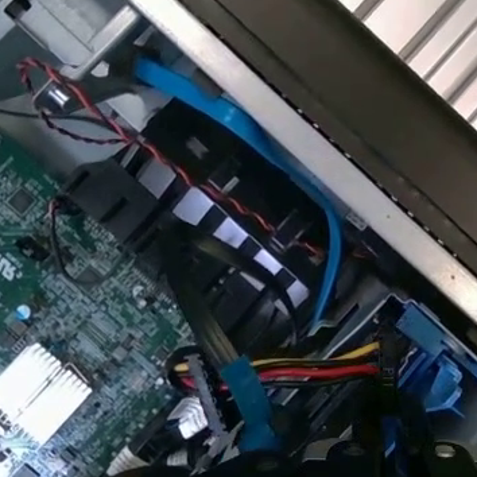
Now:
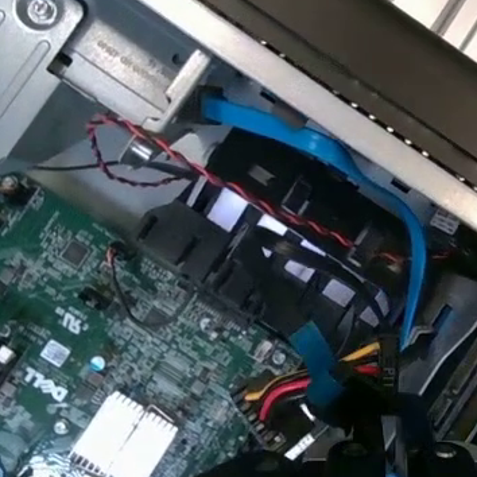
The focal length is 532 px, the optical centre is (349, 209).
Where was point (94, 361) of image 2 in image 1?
[20, 310]
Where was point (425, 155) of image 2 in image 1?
[331, 143]
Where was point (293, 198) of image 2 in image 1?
[221, 174]
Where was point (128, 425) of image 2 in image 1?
[43, 379]
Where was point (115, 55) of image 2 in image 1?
[72, 8]
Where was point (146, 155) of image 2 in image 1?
[61, 101]
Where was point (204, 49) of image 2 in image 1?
[133, 7]
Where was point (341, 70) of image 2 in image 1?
[261, 46]
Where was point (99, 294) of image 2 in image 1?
[37, 245]
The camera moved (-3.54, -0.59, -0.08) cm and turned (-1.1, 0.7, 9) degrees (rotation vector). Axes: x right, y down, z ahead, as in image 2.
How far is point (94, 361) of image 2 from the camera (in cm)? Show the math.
Match in image 1: (20, 310)
Lens distortion: too large to triangulate
Depth by eye ~ 29.7 cm
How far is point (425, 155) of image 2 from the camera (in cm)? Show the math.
Match in image 1: (331, 143)
Lens distortion: small
Without the rotation = (331, 143) rotated by (1.1, -0.7, -9) degrees = (314, 137)
Parallax in x = 314 - 425 = -111 px
Pixels from centre = 314 - 349 = -35 px
Depth = (focal length * move right - pixels from centre * move ahead) / parallax = (532 * (-3.54) - (-35) * (-0.08)) / (-111) = (-1883.28 - 2.8) / (-111) = -1886.08 / (-111) = 17.0 cm
